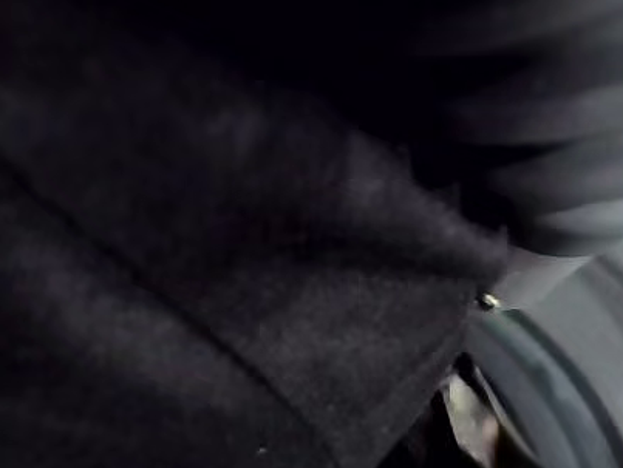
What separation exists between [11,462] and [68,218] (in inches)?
1.62

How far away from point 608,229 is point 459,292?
30 mm

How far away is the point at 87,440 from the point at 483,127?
78mm

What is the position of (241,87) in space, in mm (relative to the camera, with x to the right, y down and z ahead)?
(-9, -20, 66)

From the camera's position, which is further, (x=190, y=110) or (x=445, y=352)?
(x=445, y=352)

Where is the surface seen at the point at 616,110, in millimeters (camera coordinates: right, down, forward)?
(42, -17, 65)

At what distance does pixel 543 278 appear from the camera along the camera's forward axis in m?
0.10

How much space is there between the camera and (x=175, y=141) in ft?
0.21

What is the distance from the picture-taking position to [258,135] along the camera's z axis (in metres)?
0.07

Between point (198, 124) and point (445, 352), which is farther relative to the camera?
point (445, 352)

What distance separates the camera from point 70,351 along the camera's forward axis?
0.07 metres

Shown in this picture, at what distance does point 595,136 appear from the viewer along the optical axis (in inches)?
2.71

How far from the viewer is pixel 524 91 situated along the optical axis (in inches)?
2.57

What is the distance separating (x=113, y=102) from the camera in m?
0.06

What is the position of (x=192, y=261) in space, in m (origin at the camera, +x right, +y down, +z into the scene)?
(-0.018, 0.004, 0.071)

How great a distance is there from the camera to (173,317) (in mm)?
70

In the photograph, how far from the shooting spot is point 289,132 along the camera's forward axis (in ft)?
0.23

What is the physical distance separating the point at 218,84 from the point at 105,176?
0.063 feet

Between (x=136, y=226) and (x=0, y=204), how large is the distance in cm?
1.6

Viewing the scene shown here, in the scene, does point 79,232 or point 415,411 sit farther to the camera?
point 415,411
